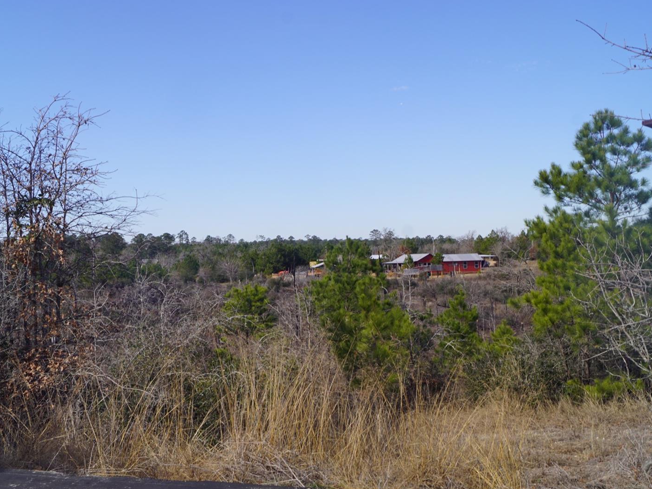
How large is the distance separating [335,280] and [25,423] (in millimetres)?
9327

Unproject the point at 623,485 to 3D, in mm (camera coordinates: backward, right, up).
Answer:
(-4798, 2014, -1647)

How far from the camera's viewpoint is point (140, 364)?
6.28 m

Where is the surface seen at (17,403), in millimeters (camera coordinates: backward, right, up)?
(-6241, -2910, -1502)

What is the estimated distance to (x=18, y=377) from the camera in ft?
20.6

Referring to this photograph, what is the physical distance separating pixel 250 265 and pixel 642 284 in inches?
719

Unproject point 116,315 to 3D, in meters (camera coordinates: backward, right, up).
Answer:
(-6.92, -2.16, -0.74)

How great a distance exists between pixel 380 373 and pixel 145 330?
15.7 ft

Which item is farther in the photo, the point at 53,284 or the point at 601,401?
the point at 601,401

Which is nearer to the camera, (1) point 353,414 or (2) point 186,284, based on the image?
(1) point 353,414

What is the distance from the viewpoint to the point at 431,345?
1560cm

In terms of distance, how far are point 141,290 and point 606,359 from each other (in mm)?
6260

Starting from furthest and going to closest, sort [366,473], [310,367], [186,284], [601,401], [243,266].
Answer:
[243,266]
[601,401]
[186,284]
[310,367]
[366,473]

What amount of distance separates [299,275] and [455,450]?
66.0 ft

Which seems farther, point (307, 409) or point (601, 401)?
point (601, 401)

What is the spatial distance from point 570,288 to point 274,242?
17.0 m

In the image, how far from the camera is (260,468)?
16.3 ft

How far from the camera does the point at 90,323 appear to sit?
669 cm

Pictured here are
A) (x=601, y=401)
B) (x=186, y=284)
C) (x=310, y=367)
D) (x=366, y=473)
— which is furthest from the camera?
(x=601, y=401)

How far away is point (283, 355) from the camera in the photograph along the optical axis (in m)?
6.19

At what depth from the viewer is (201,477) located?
4.97m

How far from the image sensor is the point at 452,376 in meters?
11.4

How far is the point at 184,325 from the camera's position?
6.65m
